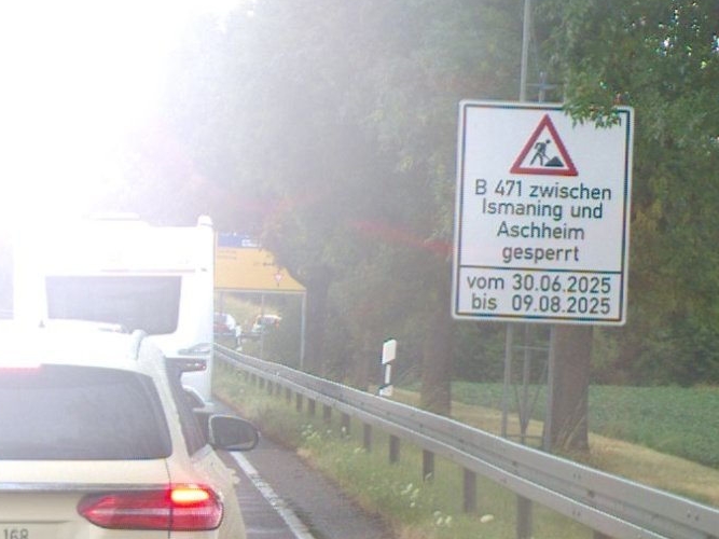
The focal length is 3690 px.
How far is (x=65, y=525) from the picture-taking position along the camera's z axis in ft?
40.9

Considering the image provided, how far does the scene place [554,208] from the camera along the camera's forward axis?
42440 mm

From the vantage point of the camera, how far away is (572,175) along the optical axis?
42.4 m

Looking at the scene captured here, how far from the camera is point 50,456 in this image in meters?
12.3

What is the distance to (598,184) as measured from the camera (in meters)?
42.5

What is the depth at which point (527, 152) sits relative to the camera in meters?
42.4

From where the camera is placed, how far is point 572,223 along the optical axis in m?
42.4

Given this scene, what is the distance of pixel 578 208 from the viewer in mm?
42447
